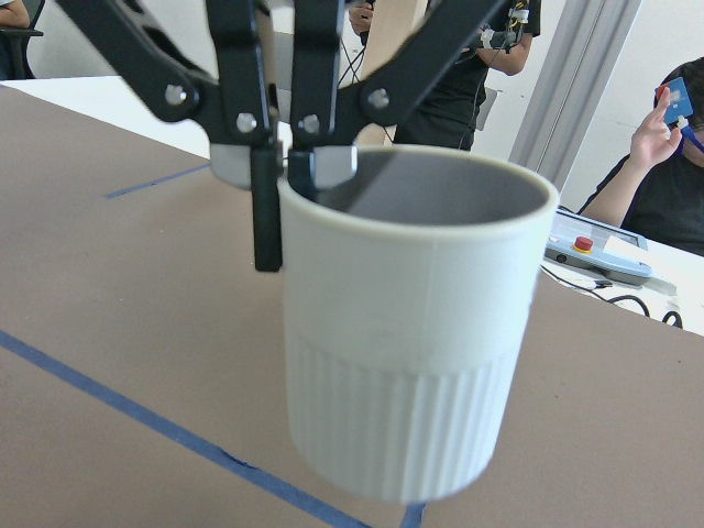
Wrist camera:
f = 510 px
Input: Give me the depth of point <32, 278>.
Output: 38.7 cm.
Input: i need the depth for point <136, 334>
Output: 35.6 cm.
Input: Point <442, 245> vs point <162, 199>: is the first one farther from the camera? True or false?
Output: False.
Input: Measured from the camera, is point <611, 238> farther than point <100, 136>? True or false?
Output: True.
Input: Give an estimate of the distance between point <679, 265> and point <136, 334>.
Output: 107.8 cm.
